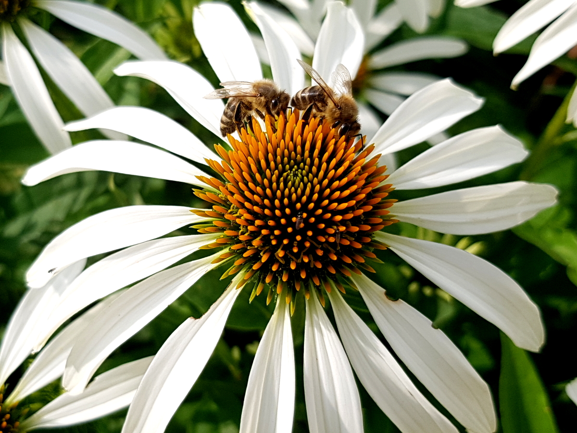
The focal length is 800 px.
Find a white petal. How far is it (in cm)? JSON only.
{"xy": [115, 162], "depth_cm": 12.9}
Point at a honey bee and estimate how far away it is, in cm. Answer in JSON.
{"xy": [248, 102], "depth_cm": 13.2}
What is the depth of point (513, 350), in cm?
11.8
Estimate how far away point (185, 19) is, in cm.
17.6
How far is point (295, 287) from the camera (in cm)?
12.6
